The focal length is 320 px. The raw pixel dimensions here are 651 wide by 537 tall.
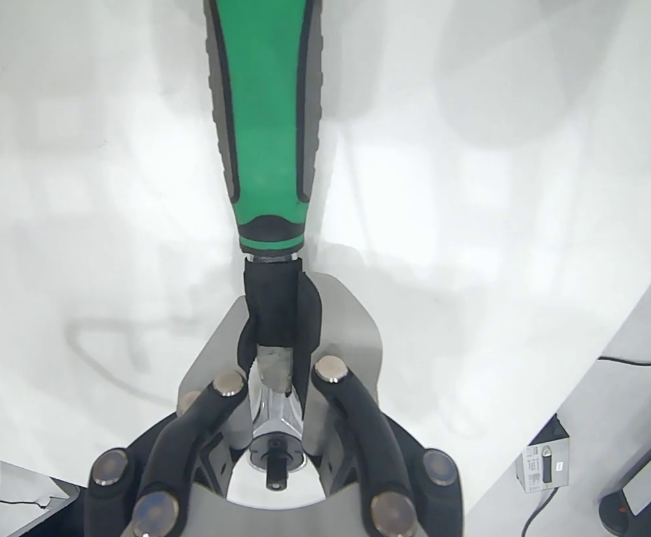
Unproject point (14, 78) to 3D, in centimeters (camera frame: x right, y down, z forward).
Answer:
(-11.2, -6.9, 10.0)

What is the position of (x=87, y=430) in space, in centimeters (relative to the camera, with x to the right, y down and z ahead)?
(-14.7, 10.1, 17.4)

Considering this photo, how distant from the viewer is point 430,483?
0.065 m

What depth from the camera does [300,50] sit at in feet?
0.217

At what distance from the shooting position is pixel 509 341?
0.444 feet

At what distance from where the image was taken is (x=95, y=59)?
9.8 cm

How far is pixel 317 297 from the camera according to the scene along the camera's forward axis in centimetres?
10.3

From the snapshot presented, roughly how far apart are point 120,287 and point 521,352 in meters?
0.174

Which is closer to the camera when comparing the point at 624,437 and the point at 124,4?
the point at 124,4

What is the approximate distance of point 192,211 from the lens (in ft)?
0.389

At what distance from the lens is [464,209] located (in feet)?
0.378

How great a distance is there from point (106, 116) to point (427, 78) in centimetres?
10.8

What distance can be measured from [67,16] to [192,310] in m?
0.115

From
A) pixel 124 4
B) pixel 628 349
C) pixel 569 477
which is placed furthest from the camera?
pixel 569 477

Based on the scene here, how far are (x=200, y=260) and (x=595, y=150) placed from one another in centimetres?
14.2

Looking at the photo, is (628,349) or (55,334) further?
(628,349)

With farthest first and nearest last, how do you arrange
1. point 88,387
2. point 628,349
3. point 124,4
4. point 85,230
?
point 628,349 → point 88,387 → point 85,230 → point 124,4

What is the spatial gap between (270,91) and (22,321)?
17.6 cm

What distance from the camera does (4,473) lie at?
1.098 metres

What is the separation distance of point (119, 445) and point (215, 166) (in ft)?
0.602

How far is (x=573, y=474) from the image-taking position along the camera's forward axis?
0.992m

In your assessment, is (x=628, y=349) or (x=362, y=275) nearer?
(x=362, y=275)

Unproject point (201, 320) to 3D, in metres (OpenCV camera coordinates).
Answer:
(-0.058, 0.025, 0.139)
